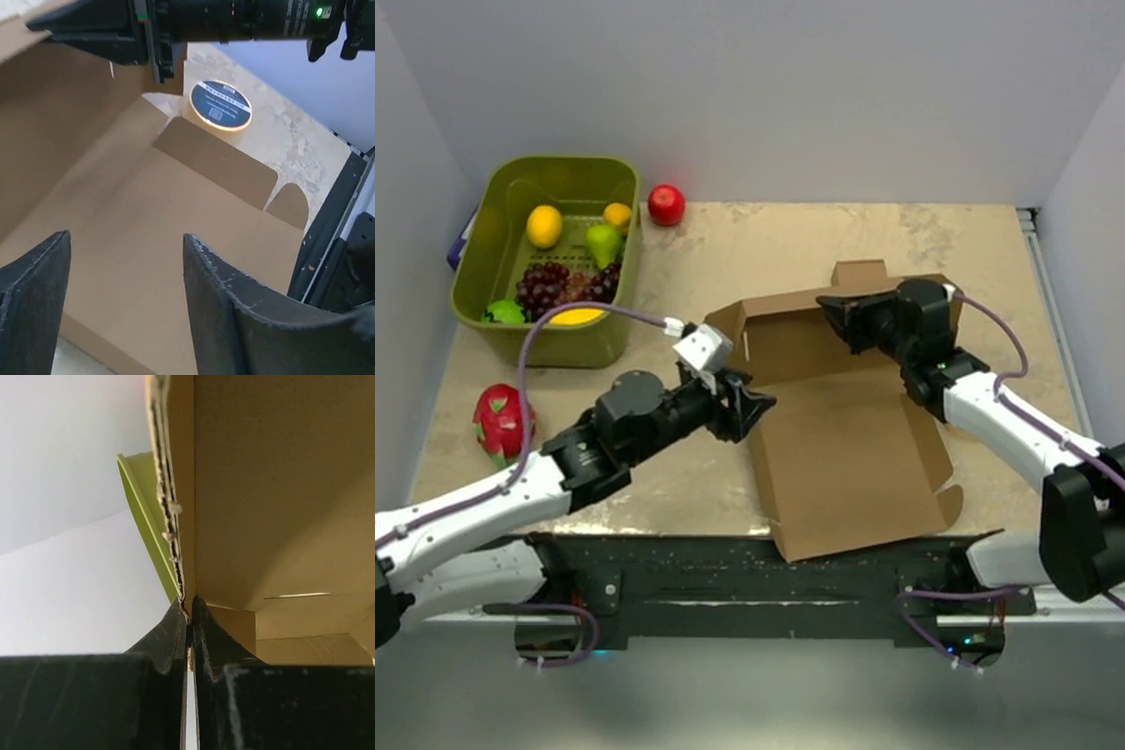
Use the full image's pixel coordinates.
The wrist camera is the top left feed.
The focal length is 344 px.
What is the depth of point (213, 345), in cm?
9.0
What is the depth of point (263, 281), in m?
0.409
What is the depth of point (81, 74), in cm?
37.7
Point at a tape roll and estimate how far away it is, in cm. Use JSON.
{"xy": [218, 105], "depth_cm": 50.5}
